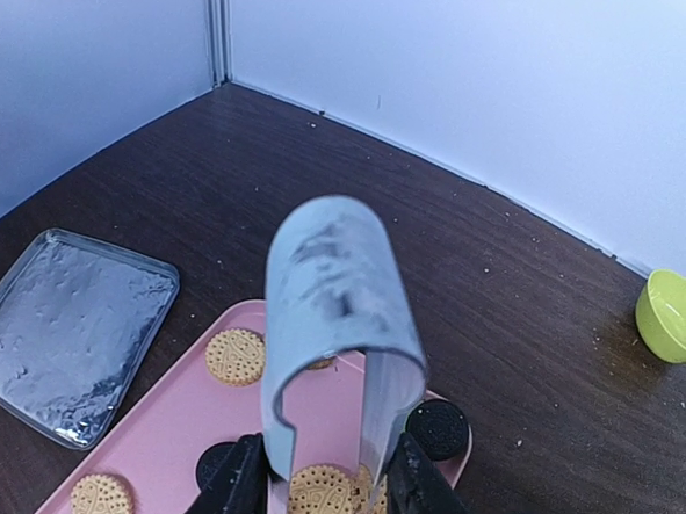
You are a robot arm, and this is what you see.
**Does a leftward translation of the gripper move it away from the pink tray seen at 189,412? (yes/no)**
no

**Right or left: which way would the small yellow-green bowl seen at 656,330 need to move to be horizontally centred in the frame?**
left

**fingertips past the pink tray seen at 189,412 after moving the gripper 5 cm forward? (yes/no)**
no

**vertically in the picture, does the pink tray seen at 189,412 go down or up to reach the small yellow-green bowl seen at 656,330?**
up

